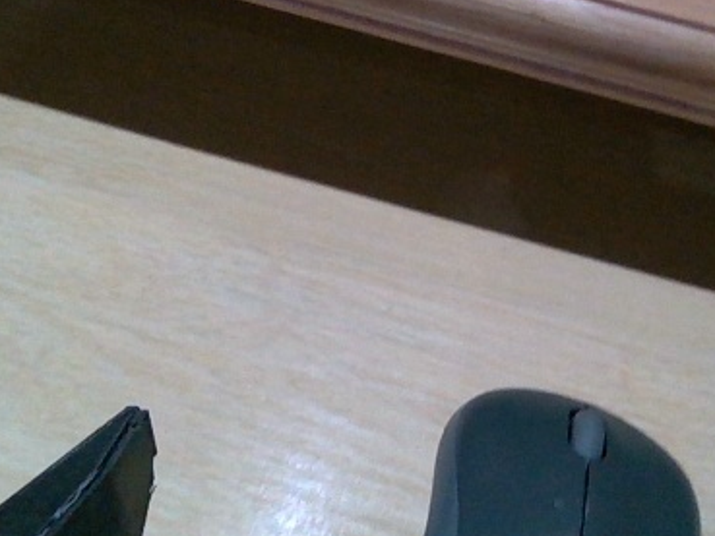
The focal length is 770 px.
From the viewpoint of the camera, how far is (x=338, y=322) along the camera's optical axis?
209 mm

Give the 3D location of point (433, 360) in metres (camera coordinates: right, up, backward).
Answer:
(0.020, -0.024, -0.203)

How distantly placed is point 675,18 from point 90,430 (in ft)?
0.541

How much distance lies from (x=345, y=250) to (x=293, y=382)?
0.152 ft

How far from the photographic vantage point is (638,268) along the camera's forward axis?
229 millimetres

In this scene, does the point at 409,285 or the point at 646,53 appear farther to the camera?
the point at 409,285

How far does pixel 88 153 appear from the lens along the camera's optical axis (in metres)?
0.240

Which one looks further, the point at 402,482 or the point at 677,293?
the point at 677,293

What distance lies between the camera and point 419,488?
18.0 centimetres

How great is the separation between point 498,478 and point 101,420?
0.095 meters

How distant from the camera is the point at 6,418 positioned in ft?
0.602

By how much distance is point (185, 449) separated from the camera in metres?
0.183

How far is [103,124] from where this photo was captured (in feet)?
0.815

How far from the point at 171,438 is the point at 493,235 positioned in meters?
0.110

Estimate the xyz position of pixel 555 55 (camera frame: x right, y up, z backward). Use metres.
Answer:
(0.047, 0.050, -0.179)

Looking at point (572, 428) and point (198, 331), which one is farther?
point (198, 331)

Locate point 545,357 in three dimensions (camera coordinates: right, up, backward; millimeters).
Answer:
(51, -24, -206)

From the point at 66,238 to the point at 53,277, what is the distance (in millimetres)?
14

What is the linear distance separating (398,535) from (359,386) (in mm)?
39

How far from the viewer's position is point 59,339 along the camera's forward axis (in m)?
0.199

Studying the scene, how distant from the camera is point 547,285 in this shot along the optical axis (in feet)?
0.729
